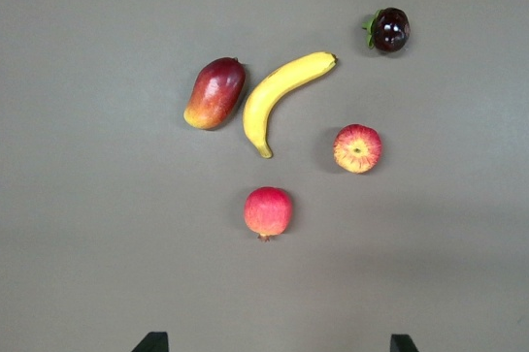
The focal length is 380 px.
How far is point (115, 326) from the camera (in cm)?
69.3
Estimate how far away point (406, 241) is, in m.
0.64
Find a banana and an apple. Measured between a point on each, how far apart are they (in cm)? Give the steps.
Banana: pixel (281, 89), depth: about 57.7 cm
Apple: pixel (357, 149), depth: about 56.0 cm
Offset in the image plane: about 14.8 cm
Depth offset = 57.7 - 56.0 = 1.7 cm
Distance = sqrt(offset in the image plane^2 + depth offset^2) = sqrt(14.8^2 + 1.7^2) = 14.9 cm
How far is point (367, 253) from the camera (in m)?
0.65
